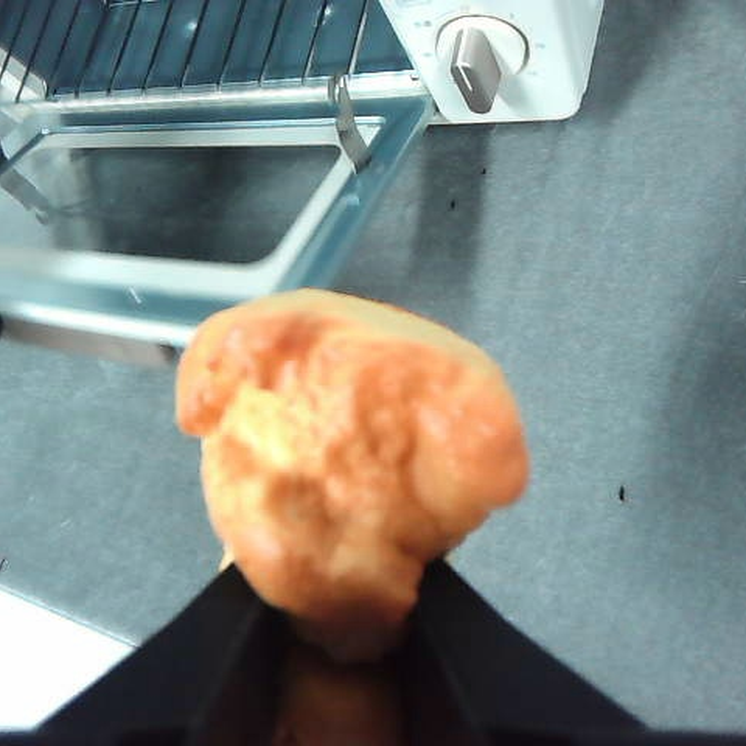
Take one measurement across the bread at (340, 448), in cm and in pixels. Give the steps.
True size ~ 4.5 cm
Edges: (202, 323), (450, 547)
Size in the image = sqrt((450 - 202)**2 + (547 - 323)**2) = 334 px
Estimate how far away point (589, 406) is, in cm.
30.1
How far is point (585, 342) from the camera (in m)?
0.309
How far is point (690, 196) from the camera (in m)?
0.307
